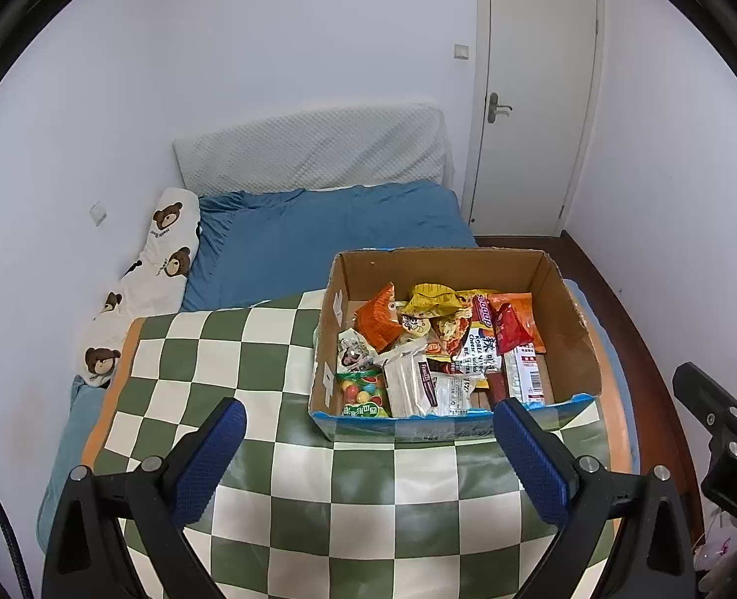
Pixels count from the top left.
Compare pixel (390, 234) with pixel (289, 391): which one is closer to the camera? pixel (289, 391)
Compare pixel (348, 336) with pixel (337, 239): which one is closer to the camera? pixel (348, 336)
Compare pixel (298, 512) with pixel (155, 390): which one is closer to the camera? pixel (298, 512)
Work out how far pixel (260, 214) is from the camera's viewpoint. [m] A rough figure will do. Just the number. 1.41
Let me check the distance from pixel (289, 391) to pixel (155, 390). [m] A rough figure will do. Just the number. 0.24
